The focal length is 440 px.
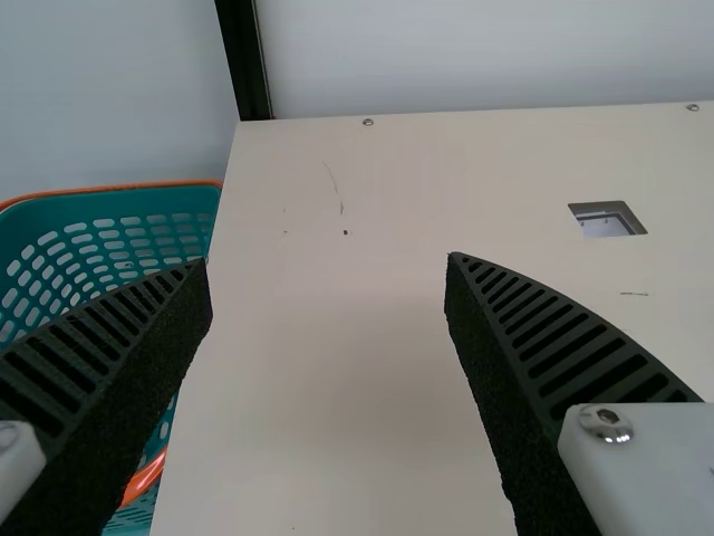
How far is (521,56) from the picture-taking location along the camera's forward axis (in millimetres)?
577

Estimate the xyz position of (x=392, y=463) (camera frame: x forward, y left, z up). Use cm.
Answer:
(28.2, -2.3, -13.2)

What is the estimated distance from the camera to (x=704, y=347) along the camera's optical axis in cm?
34.0

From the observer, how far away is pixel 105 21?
0.524 meters

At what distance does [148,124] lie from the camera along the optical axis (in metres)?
0.621

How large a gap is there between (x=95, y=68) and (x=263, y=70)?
227 mm

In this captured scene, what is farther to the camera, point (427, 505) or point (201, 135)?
point (201, 135)

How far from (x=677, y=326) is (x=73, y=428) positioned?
0.420 meters

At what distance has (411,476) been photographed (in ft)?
0.910

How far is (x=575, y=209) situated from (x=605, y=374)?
1.352 feet

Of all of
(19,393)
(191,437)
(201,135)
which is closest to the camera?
(19,393)

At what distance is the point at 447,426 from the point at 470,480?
36 mm

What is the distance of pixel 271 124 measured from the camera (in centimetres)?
55.5

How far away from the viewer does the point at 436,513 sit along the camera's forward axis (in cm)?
26.4

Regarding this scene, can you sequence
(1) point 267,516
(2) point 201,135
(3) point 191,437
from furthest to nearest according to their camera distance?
1. (2) point 201,135
2. (3) point 191,437
3. (1) point 267,516

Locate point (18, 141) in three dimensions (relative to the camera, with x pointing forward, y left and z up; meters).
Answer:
(0.625, 0.492, 0.173)

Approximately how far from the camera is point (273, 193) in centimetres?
46.5

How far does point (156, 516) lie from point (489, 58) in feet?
1.993

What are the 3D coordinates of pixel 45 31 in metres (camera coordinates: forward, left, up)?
(0.525, 0.379, 0.278)

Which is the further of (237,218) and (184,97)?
(184,97)

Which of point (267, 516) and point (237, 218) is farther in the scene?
point (237, 218)

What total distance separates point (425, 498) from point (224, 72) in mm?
545

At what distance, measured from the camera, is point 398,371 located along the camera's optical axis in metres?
0.326
